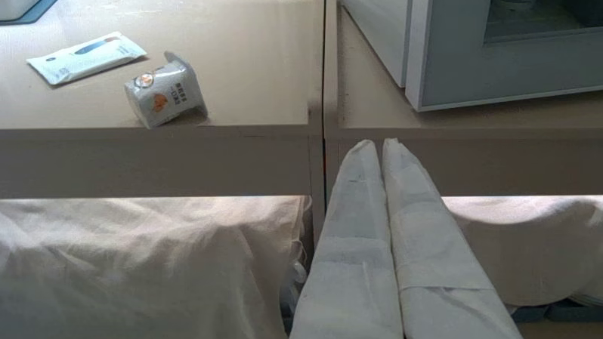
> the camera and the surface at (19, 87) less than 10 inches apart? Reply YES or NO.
NO
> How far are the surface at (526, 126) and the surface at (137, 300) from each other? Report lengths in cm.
Around 66.7 centimeters
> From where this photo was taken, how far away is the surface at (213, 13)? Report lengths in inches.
Around 31.3 inches
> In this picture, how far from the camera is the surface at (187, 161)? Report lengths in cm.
Around 55.3 centimeters
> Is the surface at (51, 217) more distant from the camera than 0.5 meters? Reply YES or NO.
YES
